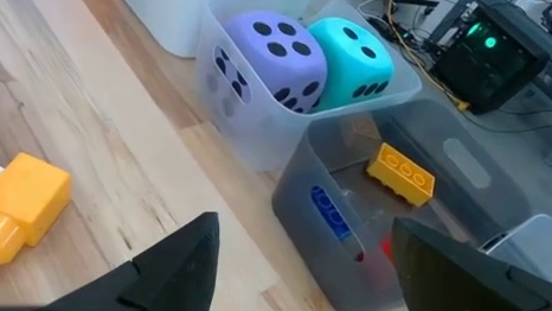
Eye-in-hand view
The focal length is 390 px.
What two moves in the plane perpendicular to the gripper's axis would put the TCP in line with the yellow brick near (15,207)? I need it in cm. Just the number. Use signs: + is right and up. [-14.9, -3.9]
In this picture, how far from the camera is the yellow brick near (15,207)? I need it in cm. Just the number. 20.8
